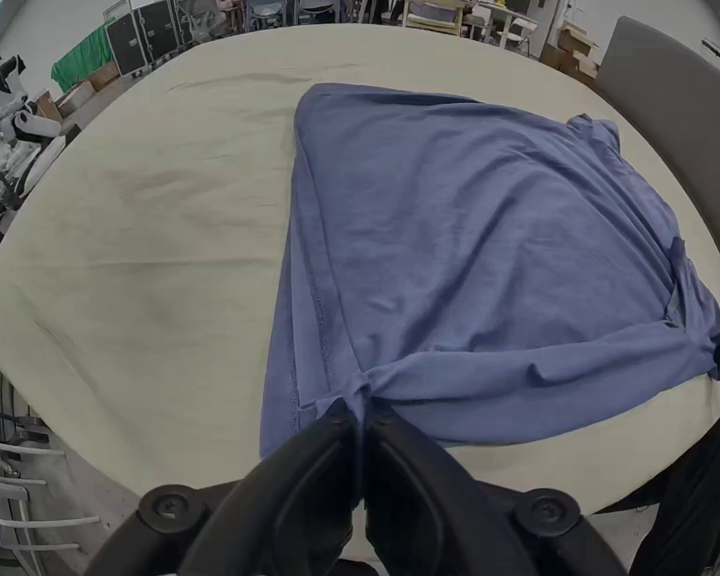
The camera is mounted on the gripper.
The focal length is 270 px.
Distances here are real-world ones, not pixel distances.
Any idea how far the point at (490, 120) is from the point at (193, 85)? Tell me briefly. My estimate is 622 mm.
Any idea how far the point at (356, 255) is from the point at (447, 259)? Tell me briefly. My estimate is 69 mm.
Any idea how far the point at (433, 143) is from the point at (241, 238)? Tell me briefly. My estimate is 223 mm.
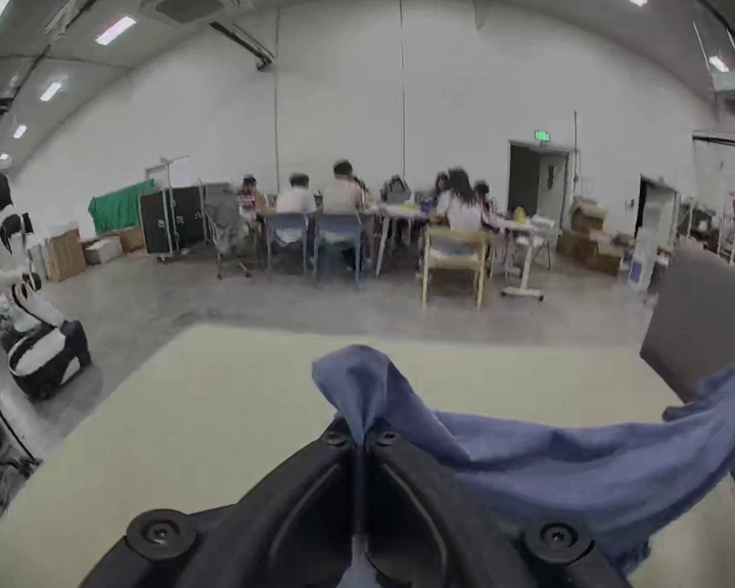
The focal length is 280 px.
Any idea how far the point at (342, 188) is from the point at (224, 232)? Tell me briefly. My estimate is 1535 mm.
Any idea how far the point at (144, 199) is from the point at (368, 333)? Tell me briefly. My estimate is 4632 mm.
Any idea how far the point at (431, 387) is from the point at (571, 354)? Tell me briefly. My estimate is 614 mm.
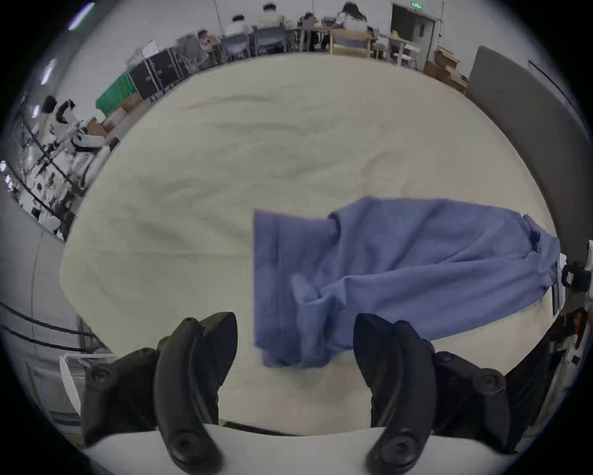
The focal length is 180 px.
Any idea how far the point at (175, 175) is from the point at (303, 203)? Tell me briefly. My estimate is 246 mm.
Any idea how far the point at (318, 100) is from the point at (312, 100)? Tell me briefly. My estimate is 15 mm.
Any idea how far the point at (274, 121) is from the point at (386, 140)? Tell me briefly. My estimate is 215 mm.
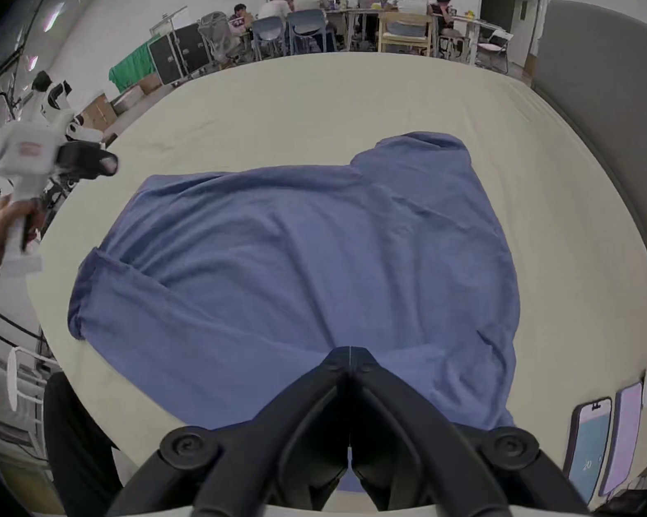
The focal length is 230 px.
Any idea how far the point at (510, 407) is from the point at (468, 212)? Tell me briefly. My estimate is 233 mm.
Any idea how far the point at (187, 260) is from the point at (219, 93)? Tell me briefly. My estimate is 794 mm.
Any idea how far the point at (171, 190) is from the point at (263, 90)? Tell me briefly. My estimate is 496 mm.
